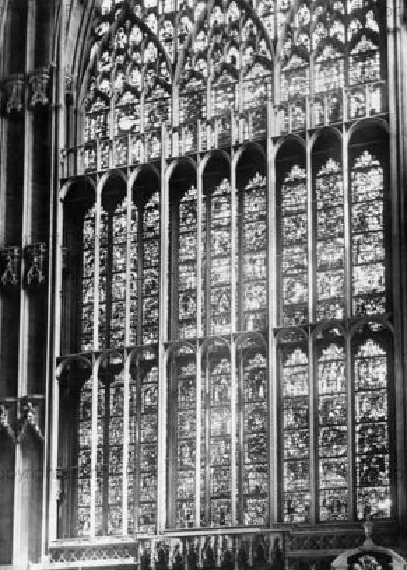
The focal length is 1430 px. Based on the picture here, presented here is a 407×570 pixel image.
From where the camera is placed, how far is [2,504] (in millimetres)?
24676

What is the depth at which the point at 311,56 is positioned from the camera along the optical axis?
25176 mm

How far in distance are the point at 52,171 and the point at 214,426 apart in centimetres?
579

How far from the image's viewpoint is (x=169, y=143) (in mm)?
25720

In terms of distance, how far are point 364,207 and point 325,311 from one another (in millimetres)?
1870

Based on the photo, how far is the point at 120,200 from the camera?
26.1 metres

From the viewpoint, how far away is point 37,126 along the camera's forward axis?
26.6 meters

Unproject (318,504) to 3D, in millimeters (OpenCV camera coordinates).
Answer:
(1810, 3462, 22634)

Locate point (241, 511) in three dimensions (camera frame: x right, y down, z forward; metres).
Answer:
(0.61, 3.67, 23.32)

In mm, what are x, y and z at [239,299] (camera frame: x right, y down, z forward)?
(621, 238, 24435)

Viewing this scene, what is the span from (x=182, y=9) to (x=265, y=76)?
94.0 inches

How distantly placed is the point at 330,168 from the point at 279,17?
10.9 ft

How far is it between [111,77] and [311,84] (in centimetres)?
423

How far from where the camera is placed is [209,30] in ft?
86.7

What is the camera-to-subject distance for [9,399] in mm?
25119

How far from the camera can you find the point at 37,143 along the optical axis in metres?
26.6

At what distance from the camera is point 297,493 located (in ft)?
75.8

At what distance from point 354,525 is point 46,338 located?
6730mm
